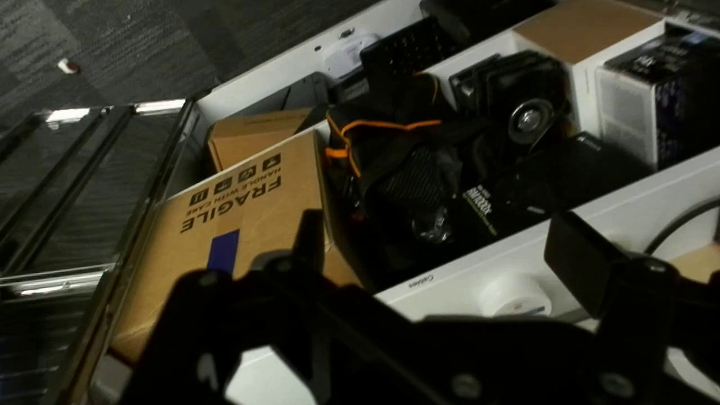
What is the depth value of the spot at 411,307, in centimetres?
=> 39.3
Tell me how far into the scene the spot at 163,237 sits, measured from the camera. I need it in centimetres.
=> 60.4
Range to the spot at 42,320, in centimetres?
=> 52.6
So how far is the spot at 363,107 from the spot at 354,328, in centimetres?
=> 59.1
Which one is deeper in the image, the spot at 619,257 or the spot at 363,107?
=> spot at 363,107
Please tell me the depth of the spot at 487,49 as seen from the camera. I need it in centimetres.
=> 64.4
